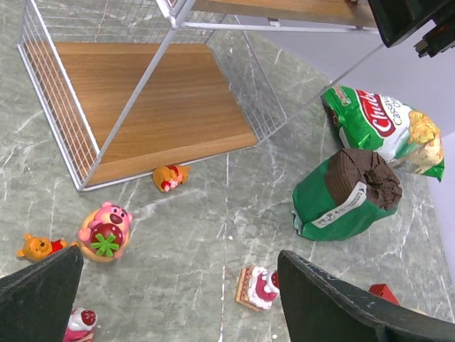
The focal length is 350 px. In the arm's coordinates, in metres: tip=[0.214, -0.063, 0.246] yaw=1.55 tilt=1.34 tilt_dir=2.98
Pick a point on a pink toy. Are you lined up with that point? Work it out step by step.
Pink toy: at (80, 332)
Where the gripper would land if lowered straight down: (60, 318)
Offset right in the image ≈ 0.007 m
Offset up in the image ≈ -0.018 m
Image right, in the arm's axes = (cos(yaw), sin(yaw)) = (cos(1.55), sin(1.55)) = (0.021, 1.000)
Image up, in the arm's axes = (-sin(yaw), cos(yaw)) = (-1.000, 0.021)
Move = offset right × image right + offset up × image up = 0.007 × (0.021, 1.000) + (-0.018) × (-1.000, 0.021) = (0.018, 0.007) m
Target = tip + move = (0.214, -0.063) + (0.018, 0.007) = (0.232, -0.056) m
Distance to move = √(0.018² + 0.007²) = 0.019 m
Lined up (within 0.02 m)? 0.019 < 0.02, so yes
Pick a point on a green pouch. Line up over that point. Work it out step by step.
Green pouch: at (353, 190)
Where the gripper would land if lowered straight down: (60, 318)
Offset right in the image ≈ 0.330 m
Offset up in the image ≈ 0.181 m
Image right, in the arm's axes = (cos(yaw), sin(yaw)) = (cos(1.55), sin(1.55)) = (0.021, 1.000)
Image up, in the arm's axes = (-sin(yaw), cos(yaw)) = (-1.000, 0.021)
Move = offset right × image right + offset up × image up = 0.330 × (0.021, 1.000) + 0.181 × (-1.000, 0.021) = (-0.174, 0.334) m
Target = tip + move = (0.214, -0.063) + (-0.174, 0.334) = (0.040, 0.271) m
Distance to move = √((-0.174)² + 0.334²) = 0.377 m
Lined up already (within 0.02 m)? 0.377 ≥ 0.02, so no
